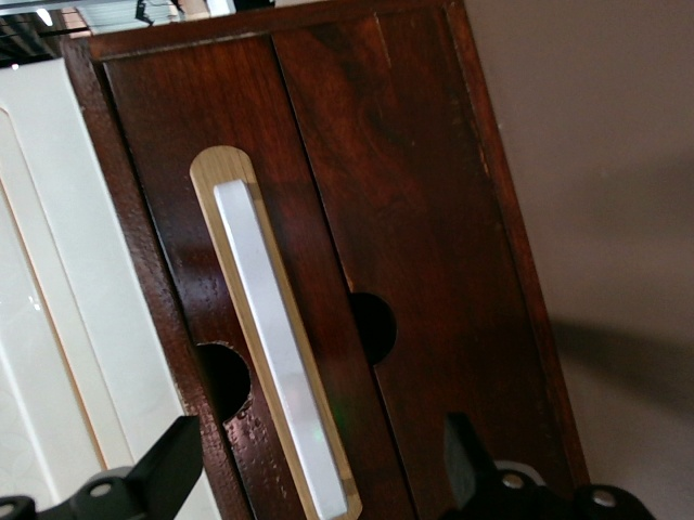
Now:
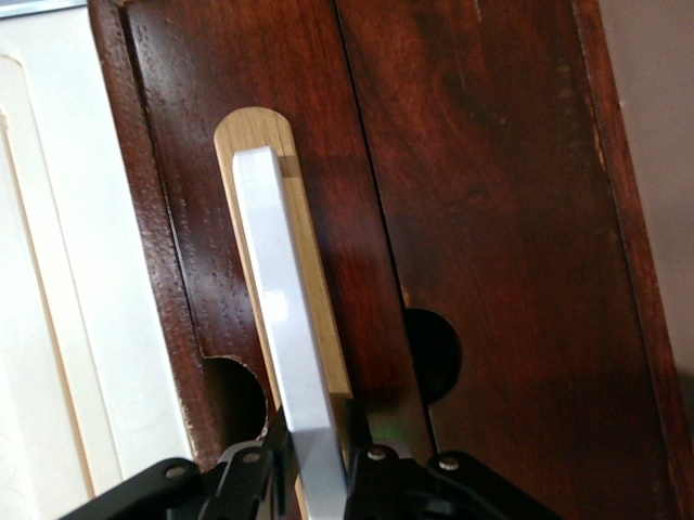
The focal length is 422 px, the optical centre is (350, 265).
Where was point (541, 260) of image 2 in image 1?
[449, 247]
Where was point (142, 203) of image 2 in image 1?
[129, 225]
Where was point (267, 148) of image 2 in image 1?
[240, 181]
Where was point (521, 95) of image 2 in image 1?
[425, 124]
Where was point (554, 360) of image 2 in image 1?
[464, 321]
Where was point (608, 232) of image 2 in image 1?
[495, 223]
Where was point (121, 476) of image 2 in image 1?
[130, 452]
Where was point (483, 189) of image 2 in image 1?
[402, 196]
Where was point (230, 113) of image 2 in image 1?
[201, 151]
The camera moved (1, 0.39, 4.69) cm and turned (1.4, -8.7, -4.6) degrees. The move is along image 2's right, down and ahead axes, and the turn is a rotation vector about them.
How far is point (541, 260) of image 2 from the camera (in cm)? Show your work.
In image 1: (449, 247)
Lens distortion: small
Corrected for the turn = (449, 247) rotated by (-1.4, 8.7, 4.6) degrees = (520, 268)
Parallax in x = 520 − 541 = -21 px
Pixels from centre = 520 − 350 = 170 px
Depth = (focal length × move right − pixels from centre × move ahead) / parallax = (422 × 1 − 170 × 4.69) / (-21) = (422 − 797.3) / (-21) = -375.3 / (-21) = 17.9 cm
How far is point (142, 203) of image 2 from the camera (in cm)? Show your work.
In image 1: (129, 225)
Lens distortion: small
Corrected for the turn = (129, 225) rotated by (-1.4, 8.7, 4.6) degrees = (209, 224)
Parallax in x = 209 − 142 = 67 px
Pixels from centre = 209 − 350 = -141 px
Depth = (focal length × move right − pixels from centre × move ahead) / parallax = (422 × 1 − (-141) × 4.69) / 67 = (422 − (-661.29)) / 67 = 1083.29 / 67 = 16.2 cm
